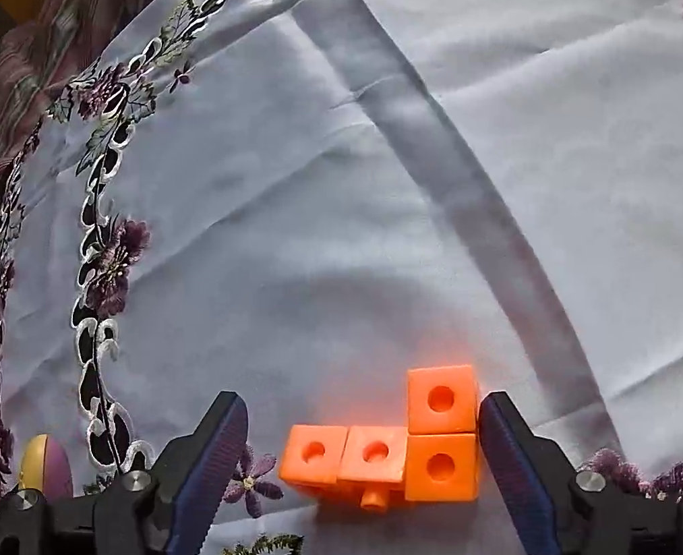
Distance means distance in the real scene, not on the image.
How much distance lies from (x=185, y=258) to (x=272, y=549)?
0.464 ft

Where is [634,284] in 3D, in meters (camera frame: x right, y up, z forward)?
(0.100, -0.002, 0.116)

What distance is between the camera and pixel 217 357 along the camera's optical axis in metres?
0.17

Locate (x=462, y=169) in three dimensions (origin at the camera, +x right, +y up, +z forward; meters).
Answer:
(0.048, 0.043, 0.155)

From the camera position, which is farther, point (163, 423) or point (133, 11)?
point (133, 11)

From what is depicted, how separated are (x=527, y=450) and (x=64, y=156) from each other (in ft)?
1.30

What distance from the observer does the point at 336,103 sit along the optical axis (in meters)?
0.19

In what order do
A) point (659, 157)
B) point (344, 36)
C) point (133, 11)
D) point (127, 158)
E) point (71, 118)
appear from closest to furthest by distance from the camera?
1. point (659, 157)
2. point (344, 36)
3. point (127, 158)
4. point (71, 118)
5. point (133, 11)

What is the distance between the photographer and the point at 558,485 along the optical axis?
6.9cm

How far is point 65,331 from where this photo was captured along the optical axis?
8.85 inches

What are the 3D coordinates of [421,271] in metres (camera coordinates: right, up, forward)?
(0.029, 0.002, 0.149)

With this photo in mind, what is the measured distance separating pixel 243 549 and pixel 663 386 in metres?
0.17

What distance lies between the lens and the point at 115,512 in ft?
0.20

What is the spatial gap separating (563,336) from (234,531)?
0.474 feet

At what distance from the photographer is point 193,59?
0.26 metres

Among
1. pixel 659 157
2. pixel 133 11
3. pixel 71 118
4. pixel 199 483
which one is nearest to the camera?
pixel 199 483

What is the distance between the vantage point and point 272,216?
0.607 feet

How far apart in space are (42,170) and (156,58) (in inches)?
6.23

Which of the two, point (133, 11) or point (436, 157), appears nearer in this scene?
point (436, 157)

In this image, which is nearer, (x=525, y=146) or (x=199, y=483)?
(x=199, y=483)

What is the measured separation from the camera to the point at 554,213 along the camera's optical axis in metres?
0.14

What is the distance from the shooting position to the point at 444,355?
136 mm

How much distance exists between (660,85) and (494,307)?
0.439 ft
